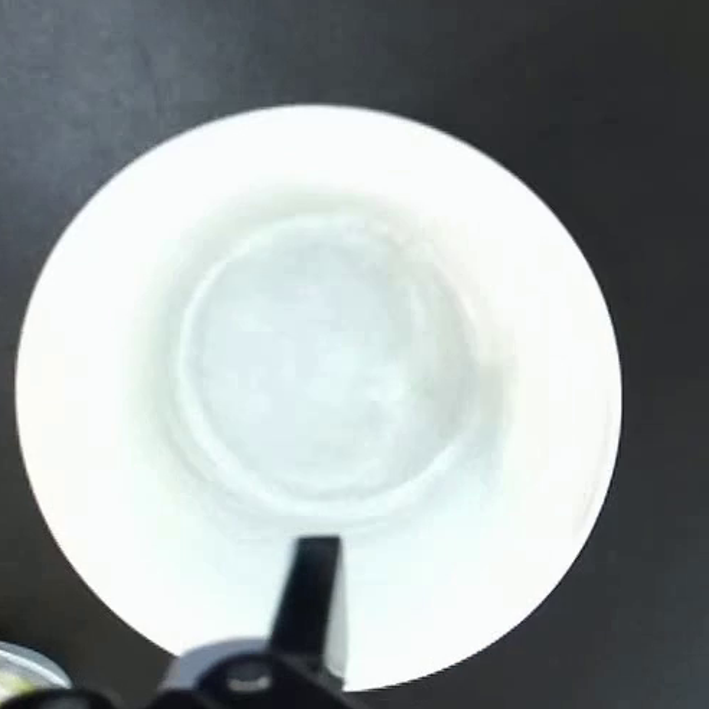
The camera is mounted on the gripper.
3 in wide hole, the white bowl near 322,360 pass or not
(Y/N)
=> N
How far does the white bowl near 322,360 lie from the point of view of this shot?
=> roughly 14.1 in
